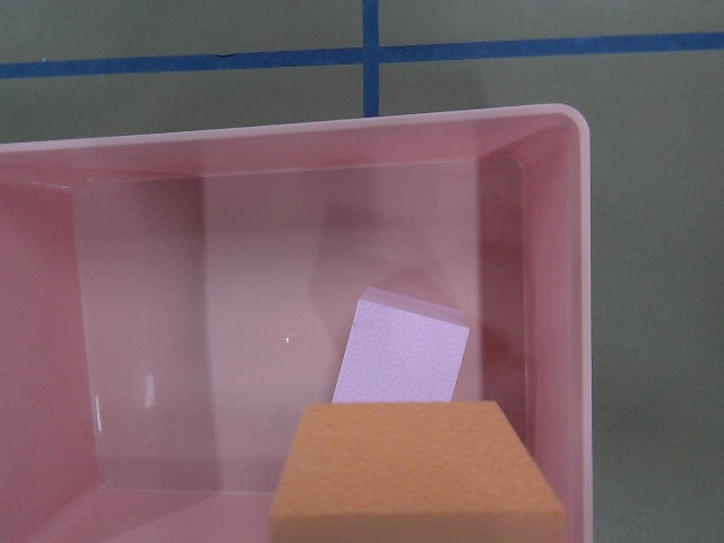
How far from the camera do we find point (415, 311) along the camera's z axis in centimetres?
28.5

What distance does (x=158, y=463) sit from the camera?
0.371 m

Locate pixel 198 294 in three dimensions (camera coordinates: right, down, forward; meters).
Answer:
(-0.111, 0.017, 0.355)

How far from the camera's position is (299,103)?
33.7 centimetres

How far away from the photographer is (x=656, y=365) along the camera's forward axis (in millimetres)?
325

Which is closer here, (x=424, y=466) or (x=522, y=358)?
(x=424, y=466)

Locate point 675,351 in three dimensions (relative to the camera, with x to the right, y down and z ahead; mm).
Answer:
(194, 51, 323)

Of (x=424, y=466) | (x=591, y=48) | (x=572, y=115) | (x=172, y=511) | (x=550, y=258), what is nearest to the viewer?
(x=424, y=466)

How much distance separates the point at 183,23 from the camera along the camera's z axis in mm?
341

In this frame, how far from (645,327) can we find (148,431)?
0.340m

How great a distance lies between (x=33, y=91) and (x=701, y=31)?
0.430 metres

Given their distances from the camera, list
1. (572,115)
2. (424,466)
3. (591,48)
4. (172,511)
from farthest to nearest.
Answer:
(172,511) > (591,48) > (572,115) > (424,466)

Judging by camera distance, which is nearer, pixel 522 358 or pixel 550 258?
pixel 550 258

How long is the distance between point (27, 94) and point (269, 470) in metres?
0.310

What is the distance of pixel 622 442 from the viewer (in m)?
0.333

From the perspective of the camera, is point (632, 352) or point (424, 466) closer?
point (424, 466)

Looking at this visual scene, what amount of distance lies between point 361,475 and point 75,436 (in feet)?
1.113

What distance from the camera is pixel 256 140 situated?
9.93 inches

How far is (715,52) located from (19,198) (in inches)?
16.83

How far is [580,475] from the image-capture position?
24.1 centimetres

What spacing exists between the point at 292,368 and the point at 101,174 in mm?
177

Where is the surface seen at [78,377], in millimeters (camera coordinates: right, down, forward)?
(-199, 76, 366)

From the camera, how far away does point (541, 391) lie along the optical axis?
0.308 m
